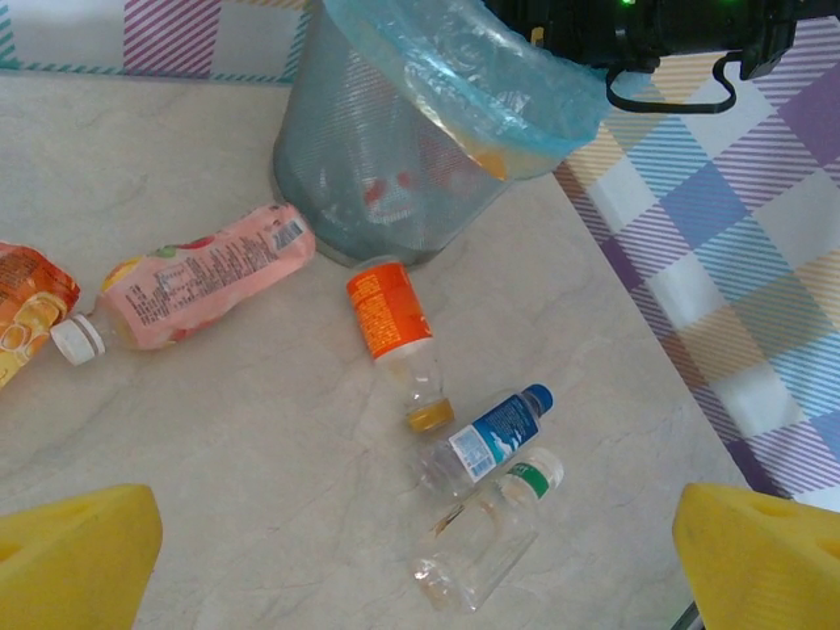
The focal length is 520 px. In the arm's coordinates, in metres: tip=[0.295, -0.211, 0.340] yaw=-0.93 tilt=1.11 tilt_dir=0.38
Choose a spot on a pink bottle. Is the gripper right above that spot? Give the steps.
Pink bottle: at (162, 295)
Where the gripper would land: (184, 616)
Error right in the image ≈ -0.066 m
Error up in the image ≈ 0.189 m
Image right, in the arm's axes = (cos(yaw), sin(yaw)) = (cos(-0.93), sin(-0.93)) = (0.598, -0.802)
Image up, in the arm's axes = (-sin(yaw), cos(yaw)) = (0.802, 0.598)
Move = error right · image right + error up · image up = -0.066 · (0.598, -0.802) + 0.189 · (0.802, 0.598) = (0.112, 0.166) m
Goal = tip + move = (0.295, -0.211) + (0.112, 0.166) = (0.407, -0.045) m
Length of the move = √(0.112² + 0.166²) = 0.200 m
Lined up (within 0.02 m)? 0.200 ≥ 0.02, so no
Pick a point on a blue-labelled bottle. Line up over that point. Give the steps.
Blue-labelled bottle: at (456, 462)
Where the gripper would land: (184, 616)
Error right in the image ≈ 0.179 m
Error up in the image ≈ 0.112 m
Image right, in the arm's axes = (cos(yaw), sin(yaw)) = (cos(-0.93), sin(-0.93)) = (0.598, -0.802)
Image up, in the arm's axes = (-sin(yaw), cos(yaw)) = (0.802, 0.598)
Move = error right · image right + error up · image up = 0.179 · (0.598, -0.802) + 0.112 · (0.802, 0.598) = (0.197, -0.077) m
Goal = tip + move = (0.295, -0.211) + (0.197, -0.077) = (0.492, -0.288) m
Length of the move = √(0.197² + (-0.077)²) = 0.212 m
Lined up already (within 0.02 m)? 0.212 ≥ 0.02, so no
